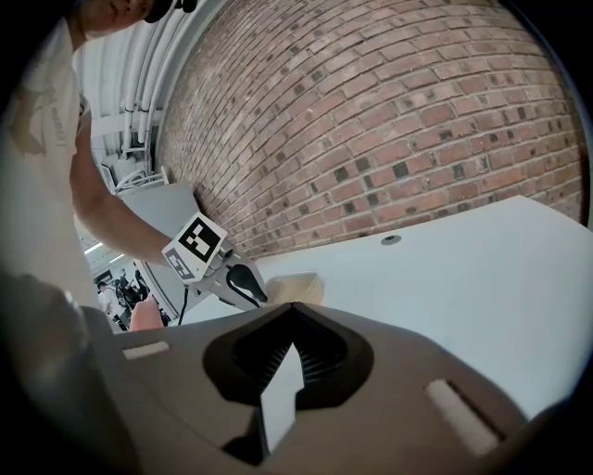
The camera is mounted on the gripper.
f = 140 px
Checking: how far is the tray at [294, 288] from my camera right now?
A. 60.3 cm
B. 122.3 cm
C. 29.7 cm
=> C
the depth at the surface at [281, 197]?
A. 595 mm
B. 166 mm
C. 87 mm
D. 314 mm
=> A
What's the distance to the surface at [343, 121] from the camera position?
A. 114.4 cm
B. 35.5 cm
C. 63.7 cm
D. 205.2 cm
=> B
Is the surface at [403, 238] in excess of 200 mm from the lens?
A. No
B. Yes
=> B
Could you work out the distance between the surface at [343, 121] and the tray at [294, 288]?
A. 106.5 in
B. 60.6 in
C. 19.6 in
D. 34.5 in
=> C
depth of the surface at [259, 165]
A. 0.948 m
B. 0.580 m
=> B
